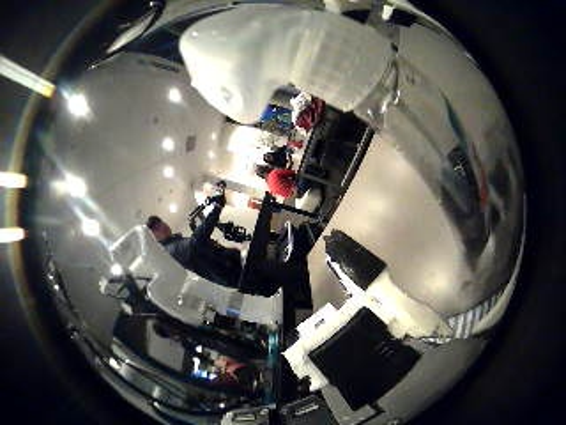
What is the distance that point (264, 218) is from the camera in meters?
0.982

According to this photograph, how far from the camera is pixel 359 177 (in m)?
0.283

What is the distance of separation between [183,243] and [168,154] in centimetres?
410.4

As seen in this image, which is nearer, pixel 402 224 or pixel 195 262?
pixel 402 224

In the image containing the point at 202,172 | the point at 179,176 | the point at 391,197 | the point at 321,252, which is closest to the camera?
the point at 391,197

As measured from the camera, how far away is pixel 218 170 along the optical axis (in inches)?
237.62

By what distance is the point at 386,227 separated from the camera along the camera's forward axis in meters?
0.179

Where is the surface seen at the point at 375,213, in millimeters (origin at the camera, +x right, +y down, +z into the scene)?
(173, 8, 211)

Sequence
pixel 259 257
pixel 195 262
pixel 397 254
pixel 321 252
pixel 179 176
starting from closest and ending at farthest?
1. pixel 397 254
2. pixel 321 252
3. pixel 259 257
4. pixel 195 262
5. pixel 179 176

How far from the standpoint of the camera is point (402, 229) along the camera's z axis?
0.148m

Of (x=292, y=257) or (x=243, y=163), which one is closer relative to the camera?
(x=292, y=257)

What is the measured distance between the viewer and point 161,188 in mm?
3294

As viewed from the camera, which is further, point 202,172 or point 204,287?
point 202,172

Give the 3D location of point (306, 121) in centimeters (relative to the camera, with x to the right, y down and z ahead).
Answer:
(23.9, -79.8, 106.7)

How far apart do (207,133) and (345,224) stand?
6438mm

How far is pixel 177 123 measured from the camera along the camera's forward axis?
3.083 metres

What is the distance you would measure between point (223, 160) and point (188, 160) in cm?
199.9

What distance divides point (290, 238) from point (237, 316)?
0.560 metres

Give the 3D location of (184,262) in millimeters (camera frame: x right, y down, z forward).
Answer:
(-749, 421, 862)

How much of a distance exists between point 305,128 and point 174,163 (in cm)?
454.8

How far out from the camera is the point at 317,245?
0.402 metres

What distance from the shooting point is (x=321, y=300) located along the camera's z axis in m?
0.279

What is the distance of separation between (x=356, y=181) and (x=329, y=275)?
23.5cm
